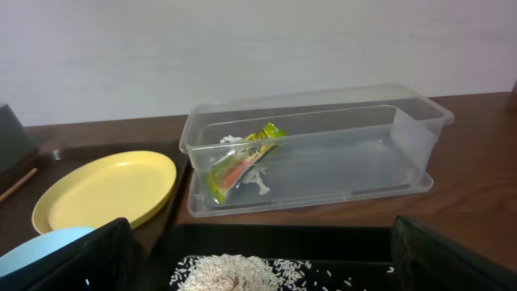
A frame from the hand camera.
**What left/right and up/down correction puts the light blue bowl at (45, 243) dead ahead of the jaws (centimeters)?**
left by 21.1, down by 12.7

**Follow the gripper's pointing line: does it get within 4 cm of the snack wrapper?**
No

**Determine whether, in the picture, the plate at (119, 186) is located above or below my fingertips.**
Above

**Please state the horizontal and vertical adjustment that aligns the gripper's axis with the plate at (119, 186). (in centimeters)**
left by 21.1, down by 15.3

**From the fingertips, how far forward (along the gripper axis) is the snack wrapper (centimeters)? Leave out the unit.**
21.9

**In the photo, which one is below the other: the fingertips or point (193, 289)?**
Point (193, 289)

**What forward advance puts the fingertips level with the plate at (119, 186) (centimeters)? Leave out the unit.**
26.3

